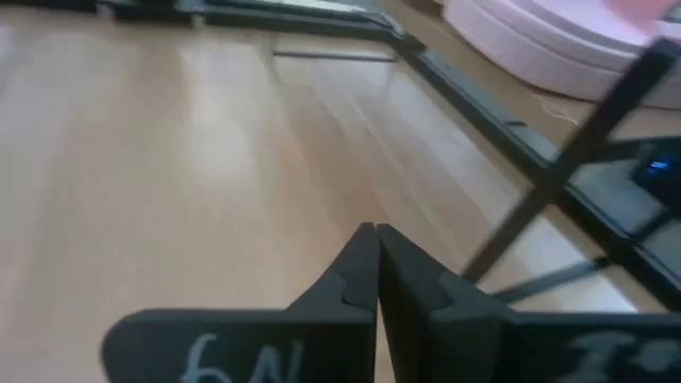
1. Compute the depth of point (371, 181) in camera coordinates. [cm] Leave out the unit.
31.5
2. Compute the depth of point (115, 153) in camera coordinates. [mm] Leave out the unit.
266
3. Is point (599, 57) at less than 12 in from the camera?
Yep.
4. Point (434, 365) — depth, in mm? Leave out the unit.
58
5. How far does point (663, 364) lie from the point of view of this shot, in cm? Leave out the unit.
3.6
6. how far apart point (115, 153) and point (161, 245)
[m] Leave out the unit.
0.100
